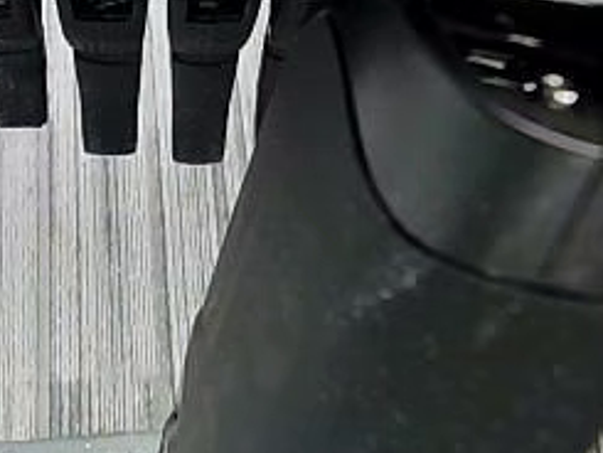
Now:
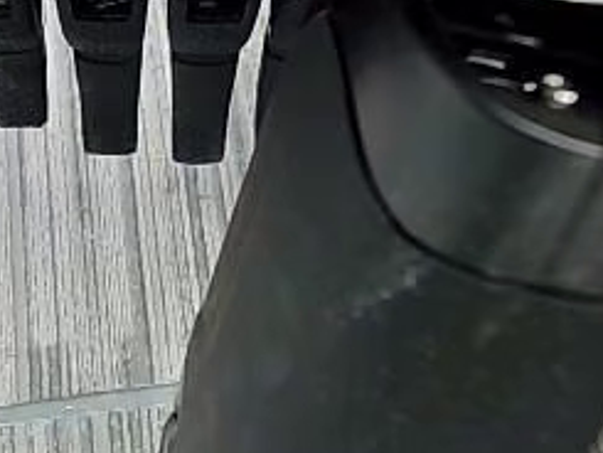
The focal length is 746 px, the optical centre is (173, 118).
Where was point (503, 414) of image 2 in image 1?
on the gripper
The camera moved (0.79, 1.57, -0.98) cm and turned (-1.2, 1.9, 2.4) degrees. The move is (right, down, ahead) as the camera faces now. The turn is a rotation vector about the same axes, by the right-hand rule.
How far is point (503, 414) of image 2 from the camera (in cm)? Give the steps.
In image 1: it moves with the camera, so can't triangulate
Estimated depth ≈ 6.5 cm
